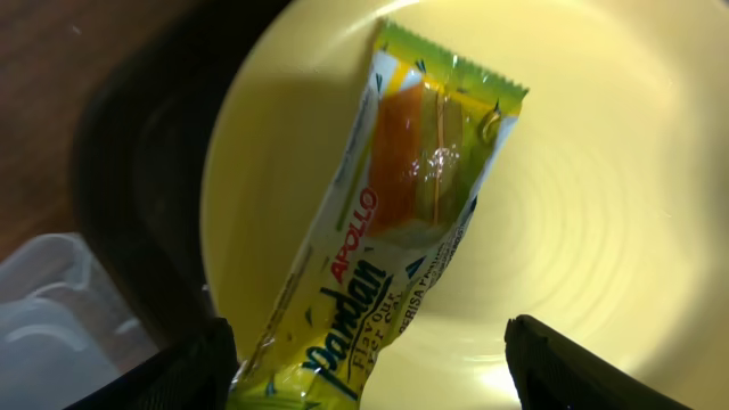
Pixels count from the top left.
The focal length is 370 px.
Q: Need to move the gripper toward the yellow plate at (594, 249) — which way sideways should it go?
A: right
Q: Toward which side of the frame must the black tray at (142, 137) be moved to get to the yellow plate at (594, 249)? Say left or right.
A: right
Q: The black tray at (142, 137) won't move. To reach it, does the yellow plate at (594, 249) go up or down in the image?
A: up
